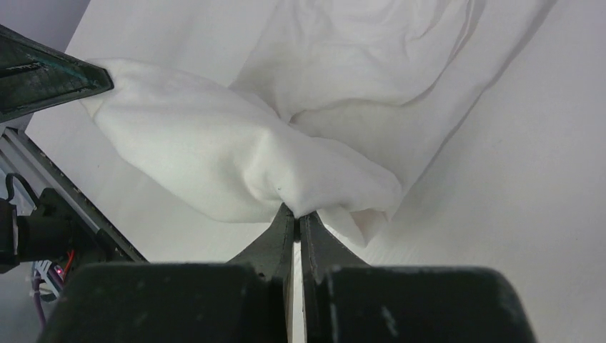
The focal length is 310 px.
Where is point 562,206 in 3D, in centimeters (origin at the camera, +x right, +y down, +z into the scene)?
(20.2, 2.6, 23.7)

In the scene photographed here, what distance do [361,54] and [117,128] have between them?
244 millimetres

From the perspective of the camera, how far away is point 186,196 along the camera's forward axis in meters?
0.16

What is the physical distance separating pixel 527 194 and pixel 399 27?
19.7cm

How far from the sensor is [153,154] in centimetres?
16.3

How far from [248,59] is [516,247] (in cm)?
34.0

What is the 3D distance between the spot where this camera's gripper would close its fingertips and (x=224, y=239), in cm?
23.0

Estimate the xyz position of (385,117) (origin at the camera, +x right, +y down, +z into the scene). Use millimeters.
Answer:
(82, -54, 303)

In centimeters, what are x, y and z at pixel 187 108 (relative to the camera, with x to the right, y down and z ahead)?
(-6.2, -3.5, 16.8)

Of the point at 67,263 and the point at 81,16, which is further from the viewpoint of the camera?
the point at 81,16

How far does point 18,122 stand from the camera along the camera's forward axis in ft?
1.95

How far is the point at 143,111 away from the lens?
0.580 ft

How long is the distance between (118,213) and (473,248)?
44.0 centimetres

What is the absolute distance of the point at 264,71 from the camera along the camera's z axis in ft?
1.21

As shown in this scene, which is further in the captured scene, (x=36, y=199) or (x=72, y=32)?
(x=72, y=32)

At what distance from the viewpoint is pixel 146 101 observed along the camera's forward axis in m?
0.18

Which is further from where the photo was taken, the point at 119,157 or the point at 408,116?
the point at 119,157

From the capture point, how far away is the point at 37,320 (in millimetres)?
465

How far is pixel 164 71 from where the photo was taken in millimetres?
197

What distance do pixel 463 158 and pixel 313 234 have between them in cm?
22.1

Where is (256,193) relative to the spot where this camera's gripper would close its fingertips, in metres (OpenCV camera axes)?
(-0.020, -0.007, -0.002)

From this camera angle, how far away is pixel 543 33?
26.0cm

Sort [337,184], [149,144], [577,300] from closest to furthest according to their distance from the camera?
1. [337,184]
2. [149,144]
3. [577,300]

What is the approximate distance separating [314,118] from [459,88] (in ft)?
0.47

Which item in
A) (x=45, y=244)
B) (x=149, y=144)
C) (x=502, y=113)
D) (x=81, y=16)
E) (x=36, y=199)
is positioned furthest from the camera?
(x=81, y=16)

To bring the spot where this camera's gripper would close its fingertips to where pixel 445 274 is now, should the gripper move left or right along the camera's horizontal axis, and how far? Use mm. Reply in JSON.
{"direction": "right", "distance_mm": 17}

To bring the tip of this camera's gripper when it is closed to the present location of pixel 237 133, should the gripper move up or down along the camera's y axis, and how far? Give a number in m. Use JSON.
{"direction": "up", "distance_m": 0.036}
